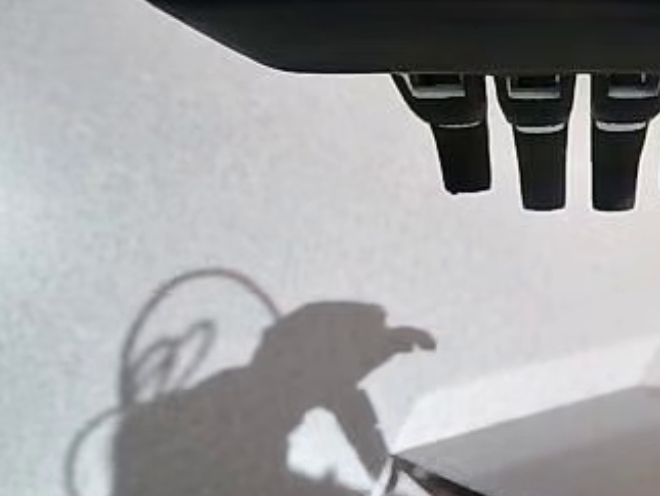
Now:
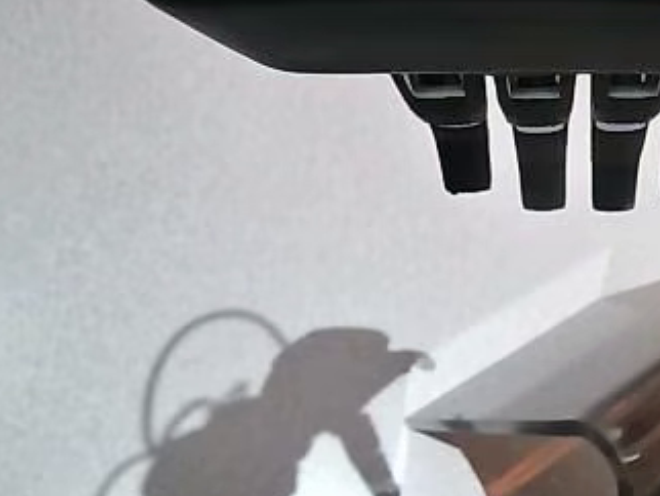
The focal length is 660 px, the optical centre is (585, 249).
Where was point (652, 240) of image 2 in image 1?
out of view
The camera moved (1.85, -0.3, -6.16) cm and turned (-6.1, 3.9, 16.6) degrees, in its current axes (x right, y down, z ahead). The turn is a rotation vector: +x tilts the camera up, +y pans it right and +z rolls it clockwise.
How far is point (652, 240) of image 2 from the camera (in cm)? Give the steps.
In image 1: out of view, so can't triangulate
Depth ≈ 87.8 cm
